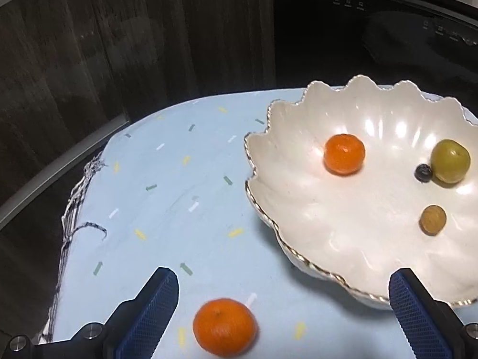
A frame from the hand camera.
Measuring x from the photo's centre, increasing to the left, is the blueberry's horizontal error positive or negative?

negative

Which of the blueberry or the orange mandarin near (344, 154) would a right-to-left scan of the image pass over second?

the orange mandarin

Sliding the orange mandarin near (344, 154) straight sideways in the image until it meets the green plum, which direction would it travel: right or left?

right

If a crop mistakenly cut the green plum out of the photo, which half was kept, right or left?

left

